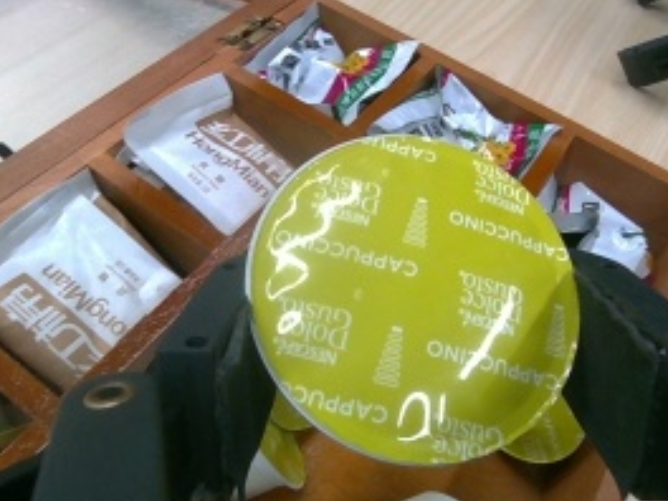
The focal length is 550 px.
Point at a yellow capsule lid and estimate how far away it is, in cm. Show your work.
Position in the image: (411, 292)
Opposite edges: (251, 301), (575, 301)
Apparent size = 575 − 251 = 324 px
Physical size ≈ 5.4 cm
Depth = focal length × physical size / apparent size = 550 × 5.4 / 324 = 9.2 cm
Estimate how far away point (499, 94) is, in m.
0.224
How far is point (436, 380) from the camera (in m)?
0.086
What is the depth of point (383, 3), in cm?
33.9
